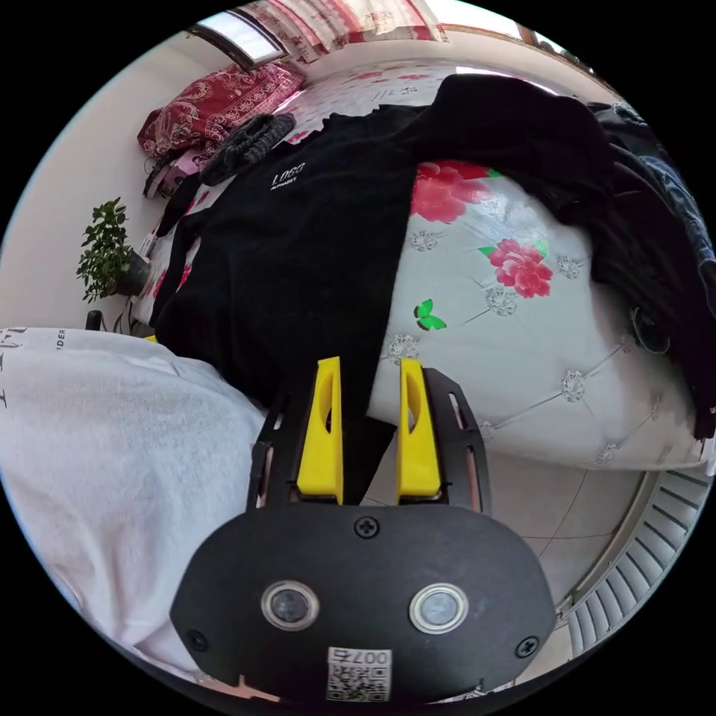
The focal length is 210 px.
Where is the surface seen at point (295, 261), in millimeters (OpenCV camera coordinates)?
(-109, -179, 326)

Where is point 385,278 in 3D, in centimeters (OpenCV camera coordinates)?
(3.7, -11.9, 27.1)

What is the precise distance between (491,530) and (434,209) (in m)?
0.374

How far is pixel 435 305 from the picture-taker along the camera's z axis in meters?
0.244

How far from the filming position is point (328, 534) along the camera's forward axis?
0.043 meters

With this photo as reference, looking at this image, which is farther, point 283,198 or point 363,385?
point 283,198

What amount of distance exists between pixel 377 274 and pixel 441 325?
11.3 cm

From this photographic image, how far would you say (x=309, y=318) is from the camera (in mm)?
300

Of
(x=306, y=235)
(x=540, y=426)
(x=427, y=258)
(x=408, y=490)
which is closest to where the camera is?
(x=408, y=490)

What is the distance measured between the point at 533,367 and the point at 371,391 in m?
0.203

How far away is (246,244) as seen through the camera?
0.392 metres

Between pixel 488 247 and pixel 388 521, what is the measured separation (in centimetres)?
32.2

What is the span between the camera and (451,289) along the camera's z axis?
0.789 ft

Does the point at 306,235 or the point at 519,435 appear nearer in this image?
the point at 519,435

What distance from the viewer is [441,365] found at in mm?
232

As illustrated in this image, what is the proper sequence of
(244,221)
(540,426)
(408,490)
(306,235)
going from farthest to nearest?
1. (244,221)
2. (306,235)
3. (540,426)
4. (408,490)

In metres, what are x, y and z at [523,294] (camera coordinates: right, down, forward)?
(0.208, -0.090, 0.208)

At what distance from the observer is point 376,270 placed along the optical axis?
0.907 feet

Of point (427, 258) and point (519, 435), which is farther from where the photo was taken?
point (427, 258)

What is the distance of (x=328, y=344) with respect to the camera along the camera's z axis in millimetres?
283

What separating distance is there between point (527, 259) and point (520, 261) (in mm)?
13

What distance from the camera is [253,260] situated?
369mm

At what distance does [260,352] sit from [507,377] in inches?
14.05
